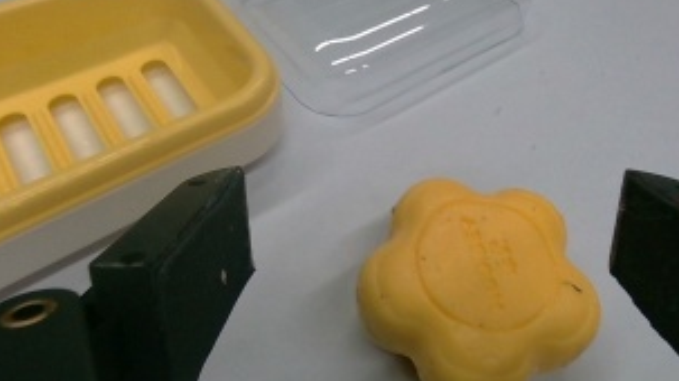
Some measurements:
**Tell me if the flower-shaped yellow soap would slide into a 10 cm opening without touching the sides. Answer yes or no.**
Yes

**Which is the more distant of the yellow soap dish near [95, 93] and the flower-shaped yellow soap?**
The yellow soap dish

